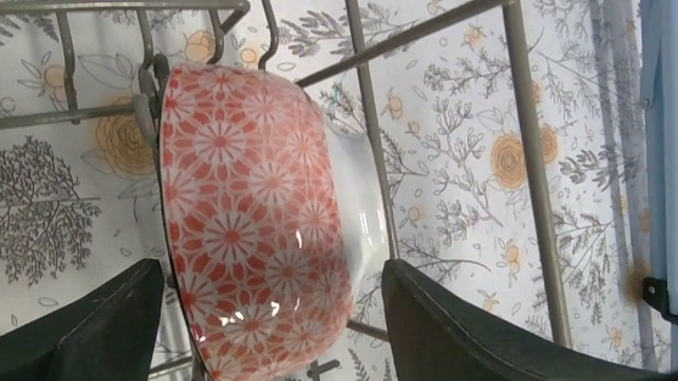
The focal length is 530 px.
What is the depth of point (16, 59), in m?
0.23
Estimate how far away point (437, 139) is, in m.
0.34
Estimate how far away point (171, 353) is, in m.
0.26
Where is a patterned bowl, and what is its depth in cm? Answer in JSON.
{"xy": [270, 186], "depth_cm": 13.6}
